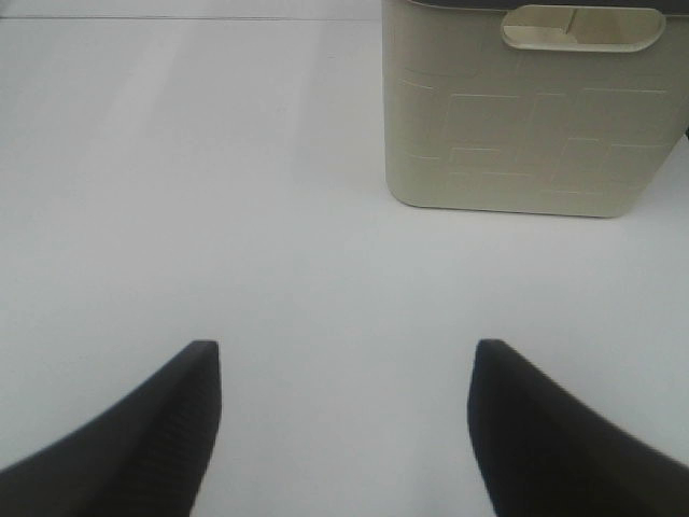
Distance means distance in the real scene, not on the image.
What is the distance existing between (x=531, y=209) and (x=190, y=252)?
0.953 feet

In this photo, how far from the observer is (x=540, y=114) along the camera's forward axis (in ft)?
1.230

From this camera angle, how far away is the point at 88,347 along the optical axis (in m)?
0.390

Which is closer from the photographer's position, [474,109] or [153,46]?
[474,109]

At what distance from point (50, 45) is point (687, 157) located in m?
0.694

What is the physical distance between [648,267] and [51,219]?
0.498m

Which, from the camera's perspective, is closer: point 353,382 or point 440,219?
point 353,382

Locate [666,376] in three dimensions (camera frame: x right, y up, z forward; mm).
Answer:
(223, -95, 377)

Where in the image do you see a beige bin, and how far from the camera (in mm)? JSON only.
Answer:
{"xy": [505, 130], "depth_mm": 390}

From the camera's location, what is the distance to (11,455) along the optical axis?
1.123ft

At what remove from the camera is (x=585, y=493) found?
70mm

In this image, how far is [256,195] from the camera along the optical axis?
0.487 meters

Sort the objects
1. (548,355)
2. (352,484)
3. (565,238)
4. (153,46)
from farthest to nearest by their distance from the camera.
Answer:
(153,46), (565,238), (548,355), (352,484)

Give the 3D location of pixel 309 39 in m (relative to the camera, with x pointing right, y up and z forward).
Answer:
(-0.042, 0.242, 0.652)

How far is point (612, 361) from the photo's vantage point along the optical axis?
38.6 cm

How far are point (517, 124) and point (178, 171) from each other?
303 millimetres

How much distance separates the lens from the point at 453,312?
0.413 meters

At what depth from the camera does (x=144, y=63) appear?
2.016 feet
